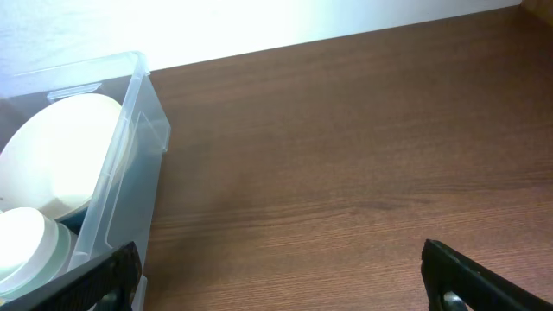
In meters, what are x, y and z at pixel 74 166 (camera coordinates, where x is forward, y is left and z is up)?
(0.446, 0.320, -0.019)

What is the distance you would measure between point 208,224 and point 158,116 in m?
0.20

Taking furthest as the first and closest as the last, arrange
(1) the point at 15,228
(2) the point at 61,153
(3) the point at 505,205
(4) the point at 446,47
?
(4) the point at 446,47 > (2) the point at 61,153 > (3) the point at 505,205 > (1) the point at 15,228

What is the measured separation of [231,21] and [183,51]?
0.415ft

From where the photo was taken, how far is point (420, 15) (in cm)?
60.1

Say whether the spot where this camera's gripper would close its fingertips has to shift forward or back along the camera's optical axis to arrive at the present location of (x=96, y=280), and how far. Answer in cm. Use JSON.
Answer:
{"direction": "back", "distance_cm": 2.0}

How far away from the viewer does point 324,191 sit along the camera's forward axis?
387 millimetres

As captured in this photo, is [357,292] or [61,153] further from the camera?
[61,153]

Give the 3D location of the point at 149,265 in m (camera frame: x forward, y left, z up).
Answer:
(0.356, 0.160, -0.142)

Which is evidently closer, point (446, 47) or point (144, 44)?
point (446, 47)

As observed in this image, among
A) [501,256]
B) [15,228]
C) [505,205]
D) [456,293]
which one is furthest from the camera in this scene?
[505,205]

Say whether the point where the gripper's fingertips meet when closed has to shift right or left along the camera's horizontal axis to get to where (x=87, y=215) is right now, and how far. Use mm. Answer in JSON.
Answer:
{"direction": "left", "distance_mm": 168}

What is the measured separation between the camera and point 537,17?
1.853 feet

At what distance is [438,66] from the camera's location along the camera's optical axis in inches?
20.28

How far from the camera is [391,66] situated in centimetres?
53.2

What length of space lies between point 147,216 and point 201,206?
0.07 meters

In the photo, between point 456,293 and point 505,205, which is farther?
point 505,205

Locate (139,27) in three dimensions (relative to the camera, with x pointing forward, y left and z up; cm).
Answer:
(56.4, 27.3, 25.9)

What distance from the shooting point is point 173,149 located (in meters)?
0.48

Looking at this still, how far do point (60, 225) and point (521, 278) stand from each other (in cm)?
47.8

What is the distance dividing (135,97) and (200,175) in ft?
0.48

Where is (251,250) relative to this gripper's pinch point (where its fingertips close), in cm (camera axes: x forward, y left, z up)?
(25.5, 2.8, -8.4)

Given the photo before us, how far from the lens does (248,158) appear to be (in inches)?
17.43

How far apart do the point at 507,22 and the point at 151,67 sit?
0.77m

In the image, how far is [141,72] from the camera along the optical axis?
1.297 feet

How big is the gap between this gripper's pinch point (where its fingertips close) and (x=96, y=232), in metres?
0.23

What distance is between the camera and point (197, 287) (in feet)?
1.09
